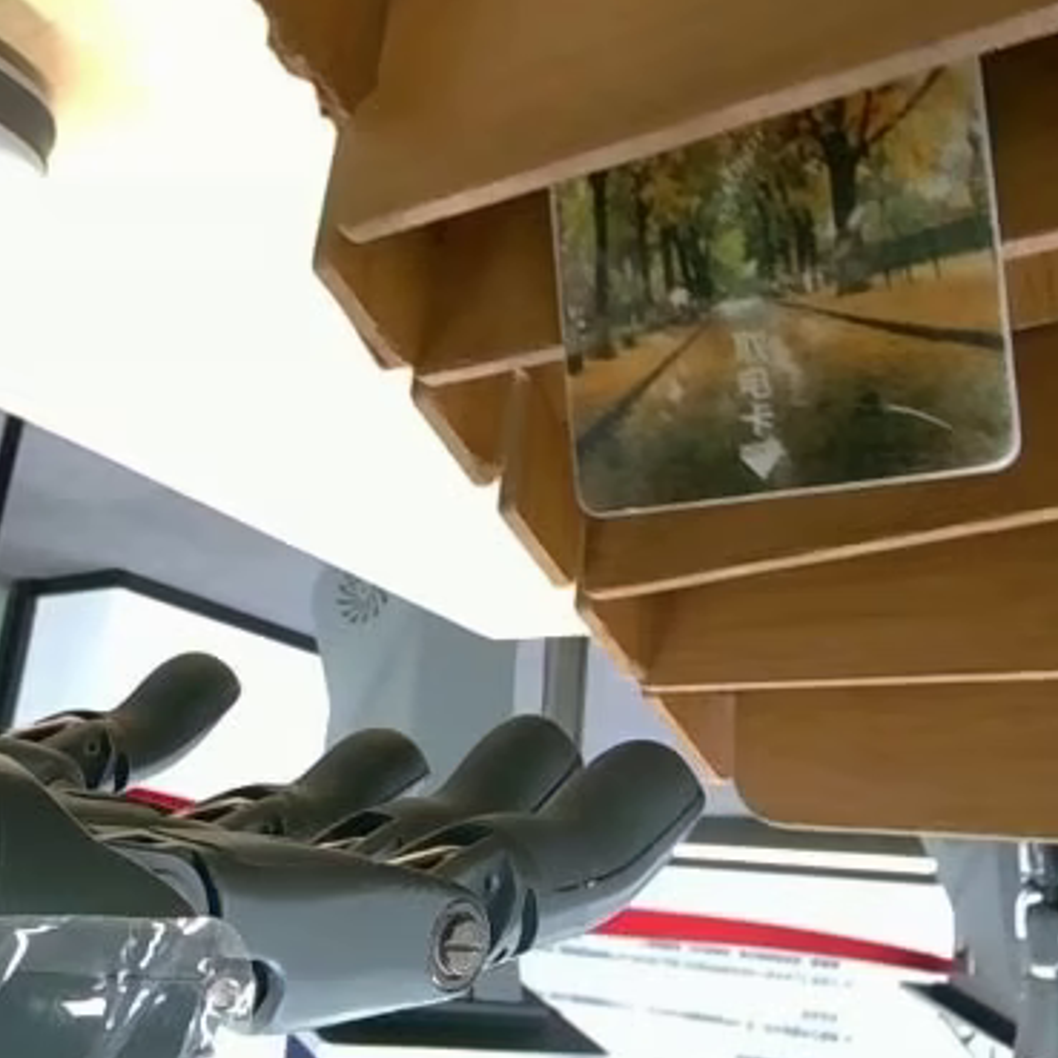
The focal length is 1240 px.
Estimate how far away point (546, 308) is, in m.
0.163
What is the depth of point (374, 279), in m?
0.166
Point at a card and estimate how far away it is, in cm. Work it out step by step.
Position in the image: (778, 268)
Opposite edges: (564, 315), (1000, 265)
Span in pixels = sqrt((1000 - 564)^2 + (315 - 265)^2) = 439 px
Real span: about 5.0 cm
Depth = focal length * real span / span in pixels = 1240 * 5.0 / 439 = 14.1 cm
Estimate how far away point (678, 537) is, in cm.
18.5
